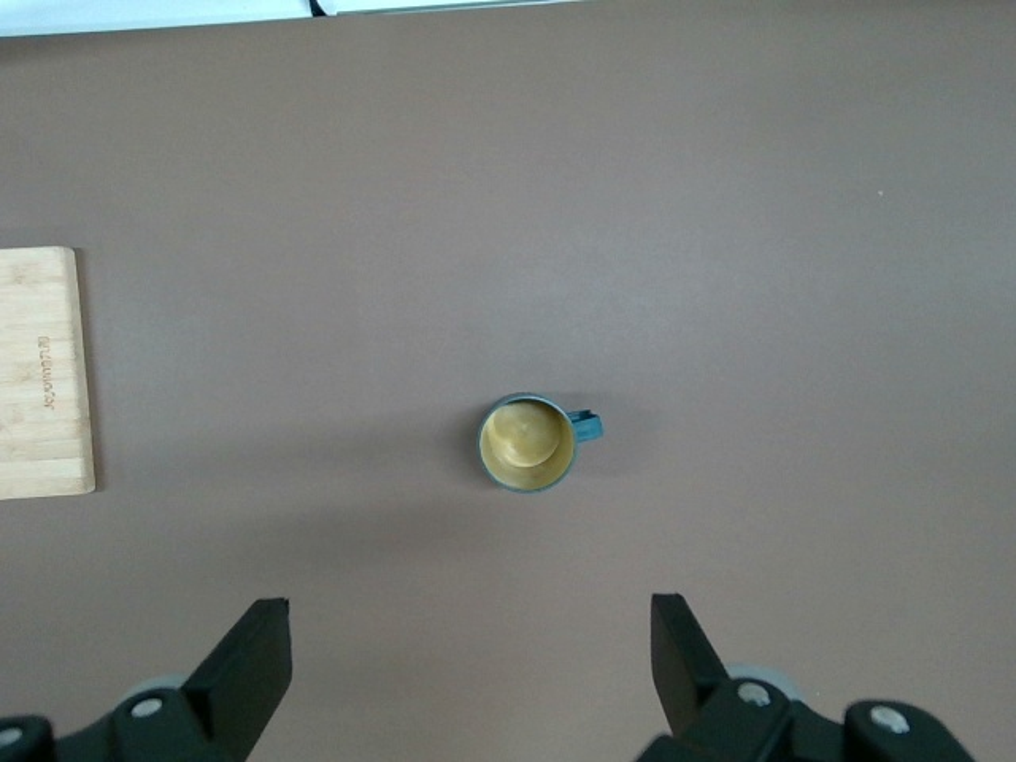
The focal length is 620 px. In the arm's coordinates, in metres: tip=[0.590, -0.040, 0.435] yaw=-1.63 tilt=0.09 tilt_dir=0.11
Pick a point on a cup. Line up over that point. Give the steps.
Cup: pixel (531, 437)
Where the gripper would land: (504, 432)
Error right in the picture ≈ 0.026 m
Error up in the picture ≈ -0.005 m
Picture right, in the arm's axes = (cos(yaw), sin(yaw)) = (cos(-1.63), sin(-1.63)) = (-0.059, -0.998)
Picture up, in the arm's axes = (-sin(yaw), cos(yaw)) = (0.998, -0.059)
Move = error right × picture right + error up × picture up = 0.026 × (-0.059, -0.998) + (-0.005) × (0.998, -0.059) = (-0.007, -0.026) m
Target = tip + move = (0.590, -0.040) + (-0.007, -0.026) = (0.583, -0.066) m
Distance to move = √((-0.007)² + (-0.026)²) = 0.027 m
Lined up before the move (within 0.02 m)? 0.027 ≥ 0.02, so no
